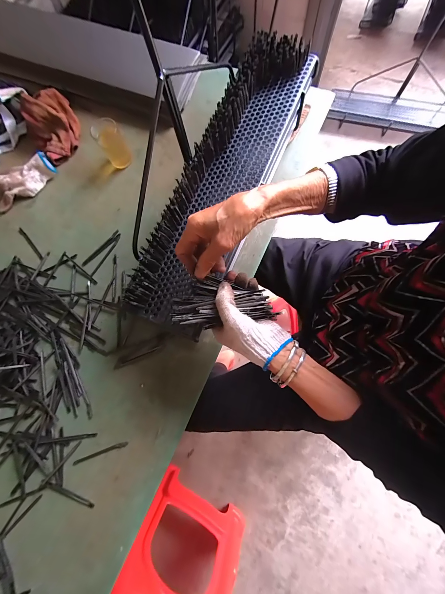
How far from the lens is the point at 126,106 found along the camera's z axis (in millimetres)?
594

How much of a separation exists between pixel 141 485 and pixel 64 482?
14.8cm

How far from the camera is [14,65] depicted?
61.3 cm

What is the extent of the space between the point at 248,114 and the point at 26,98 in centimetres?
52.0

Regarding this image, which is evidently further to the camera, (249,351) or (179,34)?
(179,34)

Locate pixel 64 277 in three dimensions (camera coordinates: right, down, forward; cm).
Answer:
(-34.5, -4.3, 51.9)

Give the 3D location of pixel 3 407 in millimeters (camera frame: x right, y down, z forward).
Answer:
(-432, 218, 468)

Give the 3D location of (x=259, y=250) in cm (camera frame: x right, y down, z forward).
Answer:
(7.7, -9.8, 49.6)

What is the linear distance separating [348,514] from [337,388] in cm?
97.4

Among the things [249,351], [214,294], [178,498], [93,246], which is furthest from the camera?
[178,498]

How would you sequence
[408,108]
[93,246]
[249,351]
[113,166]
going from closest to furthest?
1. [249,351]
2. [93,246]
3. [113,166]
4. [408,108]

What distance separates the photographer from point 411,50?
1.37 meters

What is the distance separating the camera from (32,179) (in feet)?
1.86

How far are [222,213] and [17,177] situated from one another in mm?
593

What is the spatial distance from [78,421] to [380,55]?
7.415ft

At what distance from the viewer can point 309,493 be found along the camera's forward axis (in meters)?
0.91

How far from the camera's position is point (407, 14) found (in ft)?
4.76

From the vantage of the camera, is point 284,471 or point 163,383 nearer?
point 163,383

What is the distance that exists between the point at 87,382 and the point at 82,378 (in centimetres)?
1.3

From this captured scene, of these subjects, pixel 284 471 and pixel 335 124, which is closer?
pixel 284 471

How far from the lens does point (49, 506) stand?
42.5cm

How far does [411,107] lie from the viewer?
116.4 centimetres

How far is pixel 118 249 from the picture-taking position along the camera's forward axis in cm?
52.5
